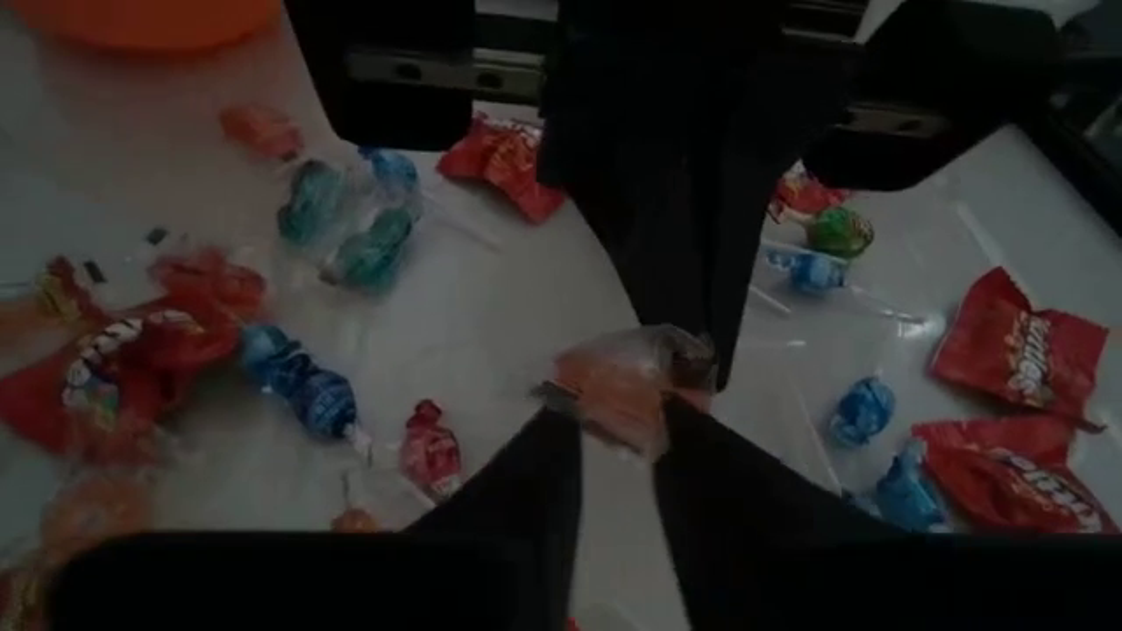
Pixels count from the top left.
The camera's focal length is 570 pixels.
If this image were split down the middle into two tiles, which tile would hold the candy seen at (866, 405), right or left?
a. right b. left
a.
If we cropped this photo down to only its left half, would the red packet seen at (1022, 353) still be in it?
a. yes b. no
b.
